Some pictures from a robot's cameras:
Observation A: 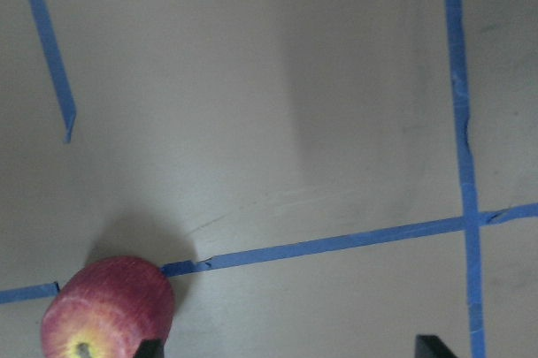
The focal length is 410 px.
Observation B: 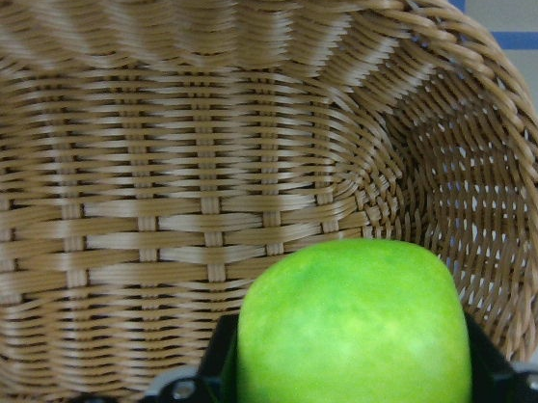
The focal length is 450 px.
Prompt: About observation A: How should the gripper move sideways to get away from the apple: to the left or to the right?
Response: right

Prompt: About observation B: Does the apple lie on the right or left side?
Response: right

